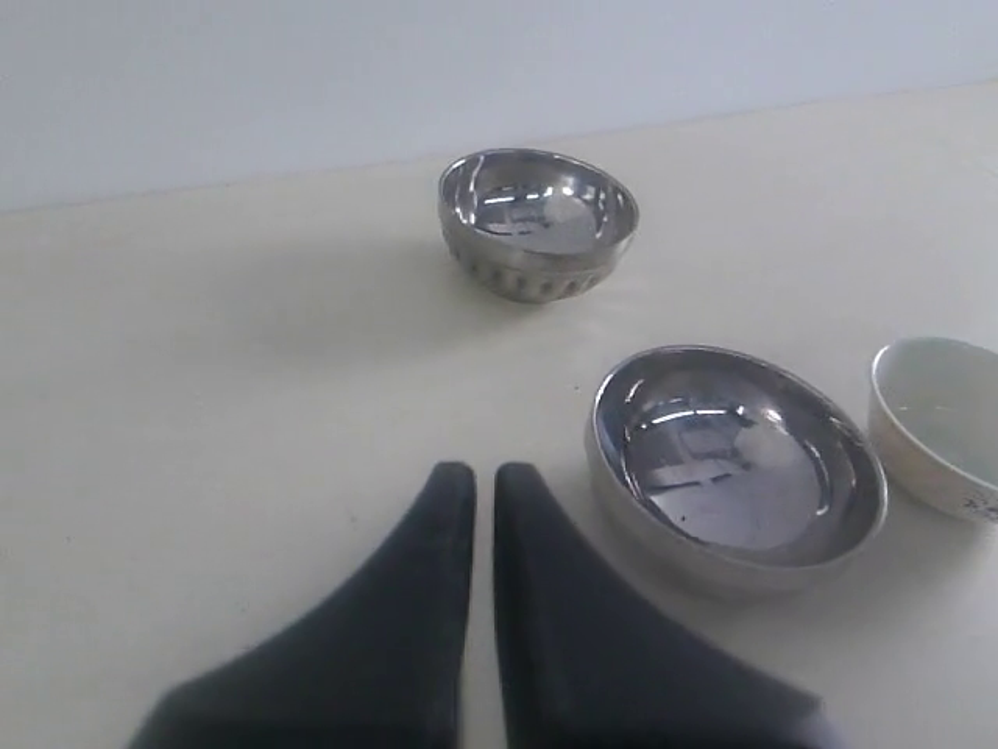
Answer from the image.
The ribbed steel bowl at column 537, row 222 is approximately 13.8 cm in width.
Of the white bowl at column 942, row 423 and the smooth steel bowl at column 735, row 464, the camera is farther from the white bowl.
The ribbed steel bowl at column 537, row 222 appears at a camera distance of 58.6 cm.
